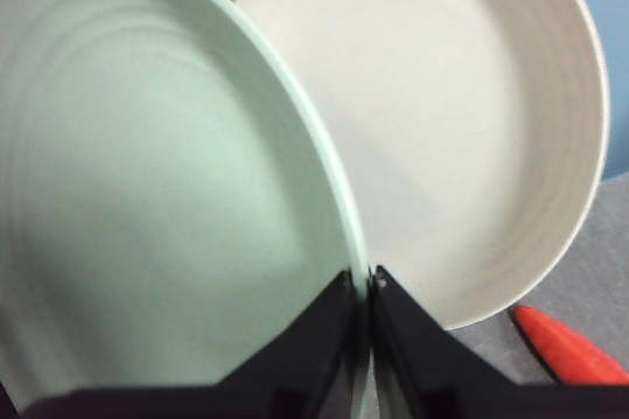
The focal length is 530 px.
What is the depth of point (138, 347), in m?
0.183
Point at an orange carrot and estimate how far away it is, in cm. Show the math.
Location: (573, 357)
Edge pixels: (555, 374), (584, 336)
Size in the image = √((584 - 555)² + (374 - 336)²) = 48 px
Real size ≈ 2.8 cm
Depth = focal length × real size / size in the image = 530 × 2.8 / 48 = 30.9 cm
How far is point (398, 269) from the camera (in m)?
0.268
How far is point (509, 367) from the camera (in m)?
0.314
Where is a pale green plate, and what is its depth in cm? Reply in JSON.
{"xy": [169, 210], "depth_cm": 16.6}
